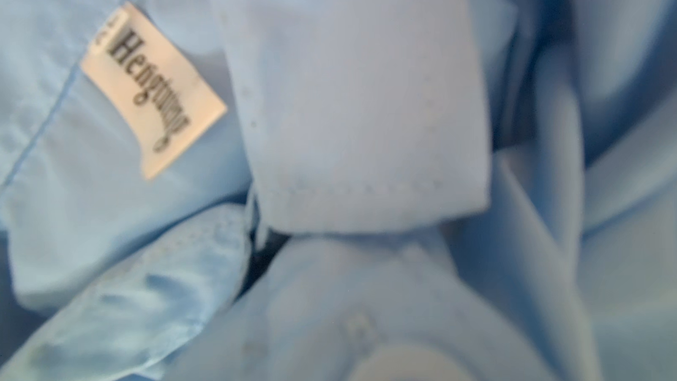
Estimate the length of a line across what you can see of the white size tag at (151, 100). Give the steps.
Actual size ≈ 3.5 cm
Edge pixels: (96, 34), (189, 145)
Size in pixels = √((189 - 96)² + (145 - 34)²) = 145 px
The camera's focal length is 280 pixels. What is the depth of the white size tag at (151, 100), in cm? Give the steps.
Distance from the camera = focal length · actual size / size in pixels = 280 · 3.5 / 145 = 6.8 cm
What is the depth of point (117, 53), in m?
0.07
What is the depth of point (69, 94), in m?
0.07
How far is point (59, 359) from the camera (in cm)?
8.0
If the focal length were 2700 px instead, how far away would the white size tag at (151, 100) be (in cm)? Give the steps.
Distance from the camera = focal length · actual size / size in pixels = 2700 · 3.5 / 145 = 65.2 cm
